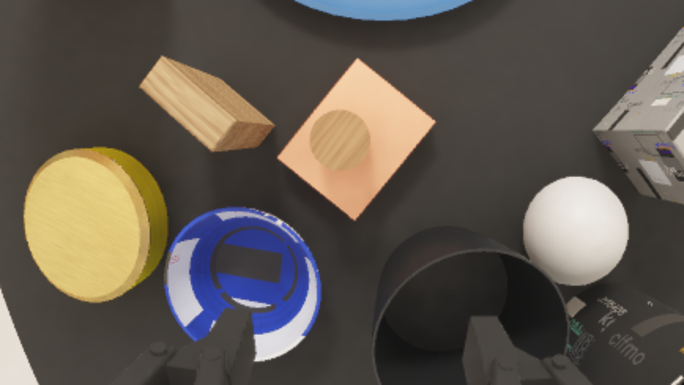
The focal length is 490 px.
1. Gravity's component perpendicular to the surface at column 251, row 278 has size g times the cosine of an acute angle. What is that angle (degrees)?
0°
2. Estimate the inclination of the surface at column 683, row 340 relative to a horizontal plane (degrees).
90°
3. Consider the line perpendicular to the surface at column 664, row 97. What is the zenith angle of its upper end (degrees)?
90°
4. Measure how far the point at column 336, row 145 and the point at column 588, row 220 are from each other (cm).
12.2 centimetres
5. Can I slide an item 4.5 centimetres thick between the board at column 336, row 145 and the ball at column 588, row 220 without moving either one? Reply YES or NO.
YES
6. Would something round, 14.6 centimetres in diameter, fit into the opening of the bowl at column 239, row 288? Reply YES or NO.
NO
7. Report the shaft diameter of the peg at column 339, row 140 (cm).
2.5 centimetres
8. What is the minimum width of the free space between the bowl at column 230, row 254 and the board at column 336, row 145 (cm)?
2.3 centimetres
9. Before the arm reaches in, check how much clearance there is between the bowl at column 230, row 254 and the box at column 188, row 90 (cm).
2.8 centimetres
